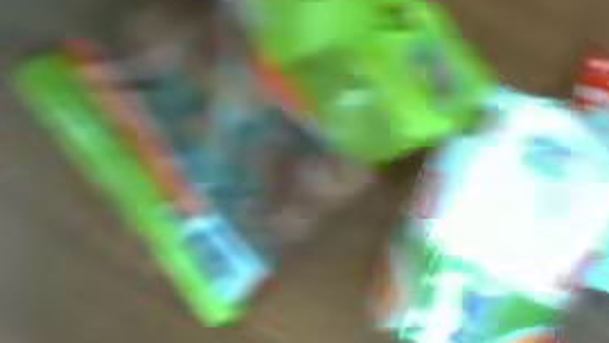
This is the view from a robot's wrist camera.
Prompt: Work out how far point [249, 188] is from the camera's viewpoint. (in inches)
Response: 13 in

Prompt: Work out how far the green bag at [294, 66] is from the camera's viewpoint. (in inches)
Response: 13 in

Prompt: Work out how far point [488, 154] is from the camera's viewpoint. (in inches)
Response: 11 in

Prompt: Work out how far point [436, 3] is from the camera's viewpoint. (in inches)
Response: 14 in

